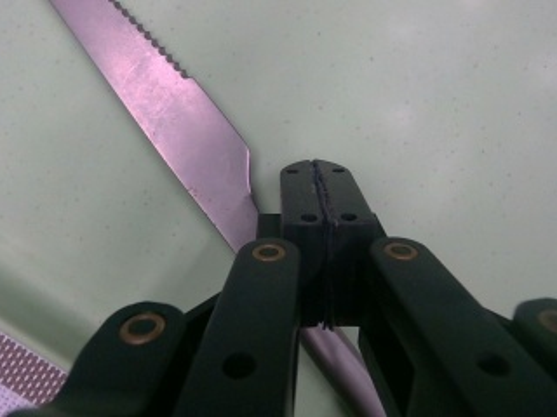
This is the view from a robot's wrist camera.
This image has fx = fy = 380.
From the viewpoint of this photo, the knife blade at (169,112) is 110 mm away.
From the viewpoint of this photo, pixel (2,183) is 107 mm away.
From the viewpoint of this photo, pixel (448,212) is 111 mm away.
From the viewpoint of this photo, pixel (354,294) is 80 mm away.
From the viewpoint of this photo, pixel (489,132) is 112 mm away.
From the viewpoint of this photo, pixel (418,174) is 111 mm away.
